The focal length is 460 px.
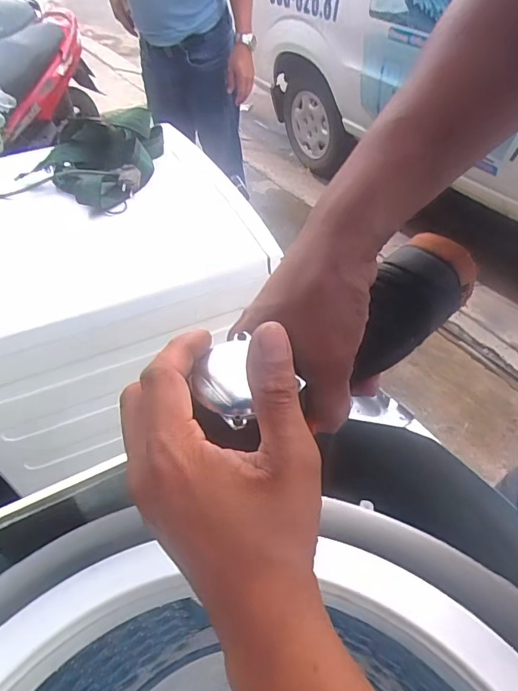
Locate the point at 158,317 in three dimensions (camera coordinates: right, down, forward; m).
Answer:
(-0.143, -0.039, 0.654)

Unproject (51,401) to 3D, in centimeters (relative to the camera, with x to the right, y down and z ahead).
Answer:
(-31.3, 8.4, 68.3)

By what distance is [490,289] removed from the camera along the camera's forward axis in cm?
187.9

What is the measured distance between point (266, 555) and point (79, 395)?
57.7 cm

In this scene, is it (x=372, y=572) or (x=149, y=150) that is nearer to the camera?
(x=372, y=572)

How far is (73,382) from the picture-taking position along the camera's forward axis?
0.674 metres

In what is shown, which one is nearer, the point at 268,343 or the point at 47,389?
the point at 268,343

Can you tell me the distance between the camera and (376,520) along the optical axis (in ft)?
1.273

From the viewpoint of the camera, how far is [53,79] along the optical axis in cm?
242.6

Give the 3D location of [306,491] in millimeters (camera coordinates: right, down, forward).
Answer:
(21, 64, 197)

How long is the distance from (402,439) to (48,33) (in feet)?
8.707

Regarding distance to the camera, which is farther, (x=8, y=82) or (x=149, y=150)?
(x=8, y=82)

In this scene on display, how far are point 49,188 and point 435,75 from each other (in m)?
0.817

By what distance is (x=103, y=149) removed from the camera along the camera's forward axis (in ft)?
2.950

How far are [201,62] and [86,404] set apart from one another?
1354 mm

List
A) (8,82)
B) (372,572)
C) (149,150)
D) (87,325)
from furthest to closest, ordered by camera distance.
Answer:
(8,82) > (149,150) > (87,325) > (372,572)

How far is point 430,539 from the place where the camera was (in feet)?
1.233

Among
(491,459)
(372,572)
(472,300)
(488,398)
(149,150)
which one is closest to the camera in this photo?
(372,572)

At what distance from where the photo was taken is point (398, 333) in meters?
0.284

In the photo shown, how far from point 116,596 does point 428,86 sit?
40.6 cm

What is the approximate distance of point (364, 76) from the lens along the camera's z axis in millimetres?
2180

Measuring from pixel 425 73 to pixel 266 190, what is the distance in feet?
7.907

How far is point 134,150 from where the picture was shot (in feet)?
2.897
